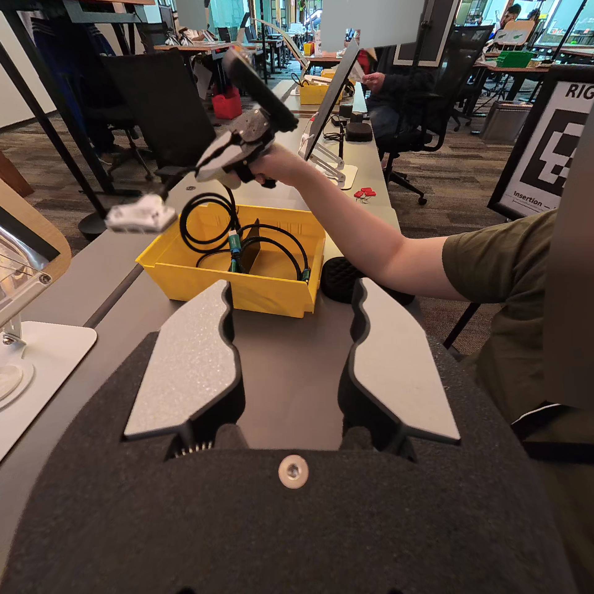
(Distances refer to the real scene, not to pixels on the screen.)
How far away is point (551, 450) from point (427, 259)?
291 millimetres

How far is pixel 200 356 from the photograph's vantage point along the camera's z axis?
7.9 cm

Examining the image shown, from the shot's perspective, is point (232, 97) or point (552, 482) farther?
point (232, 97)

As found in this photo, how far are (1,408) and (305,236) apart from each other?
549 mm

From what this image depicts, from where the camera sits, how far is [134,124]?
7.378ft

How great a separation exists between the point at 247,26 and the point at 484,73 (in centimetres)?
417.9

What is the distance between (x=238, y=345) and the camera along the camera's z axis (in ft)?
1.360

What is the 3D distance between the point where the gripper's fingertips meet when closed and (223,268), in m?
0.427

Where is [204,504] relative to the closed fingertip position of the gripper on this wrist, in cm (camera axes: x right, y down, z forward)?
(-1.5, 4.6, -9.9)

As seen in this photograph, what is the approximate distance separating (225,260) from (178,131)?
44.78 inches

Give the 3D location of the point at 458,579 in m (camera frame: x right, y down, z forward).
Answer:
(0.025, 0.043, 0.038)

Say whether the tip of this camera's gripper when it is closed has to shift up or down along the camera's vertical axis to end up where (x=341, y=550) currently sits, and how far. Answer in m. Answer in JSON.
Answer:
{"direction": "down", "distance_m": 0.049}

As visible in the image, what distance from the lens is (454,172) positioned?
8.729 ft

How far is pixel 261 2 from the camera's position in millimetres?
4310

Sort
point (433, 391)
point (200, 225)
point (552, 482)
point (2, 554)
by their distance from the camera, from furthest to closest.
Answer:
point (200, 225)
point (552, 482)
point (2, 554)
point (433, 391)

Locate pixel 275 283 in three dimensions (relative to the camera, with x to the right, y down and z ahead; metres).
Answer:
(-0.032, -0.021, 0.382)

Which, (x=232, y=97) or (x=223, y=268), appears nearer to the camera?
(x=223, y=268)

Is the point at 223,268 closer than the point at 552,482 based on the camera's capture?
No

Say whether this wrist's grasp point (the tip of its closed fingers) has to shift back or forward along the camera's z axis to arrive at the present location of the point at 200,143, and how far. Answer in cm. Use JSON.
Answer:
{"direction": "forward", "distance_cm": 124.5}

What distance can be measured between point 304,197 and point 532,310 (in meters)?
0.380

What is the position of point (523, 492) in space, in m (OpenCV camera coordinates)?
(0.046, 0.040, 0.051)

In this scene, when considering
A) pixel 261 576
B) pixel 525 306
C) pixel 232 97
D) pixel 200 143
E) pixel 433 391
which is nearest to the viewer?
pixel 261 576

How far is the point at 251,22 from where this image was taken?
4851 mm

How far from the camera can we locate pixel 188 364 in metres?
0.077

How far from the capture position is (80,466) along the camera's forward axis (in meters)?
0.053

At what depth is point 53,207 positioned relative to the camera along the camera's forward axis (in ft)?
7.021

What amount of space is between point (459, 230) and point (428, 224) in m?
0.224
